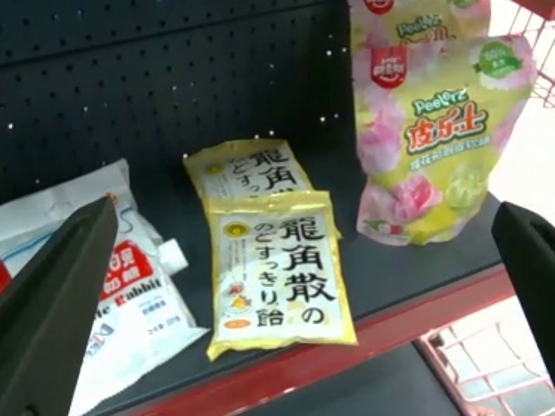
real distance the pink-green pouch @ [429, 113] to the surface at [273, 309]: 22.8 cm
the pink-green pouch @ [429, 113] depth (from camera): 45.0 cm
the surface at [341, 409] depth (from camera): 78.9 cm
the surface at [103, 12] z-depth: 47.1 cm
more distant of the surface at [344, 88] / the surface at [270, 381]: the surface at [344, 88]
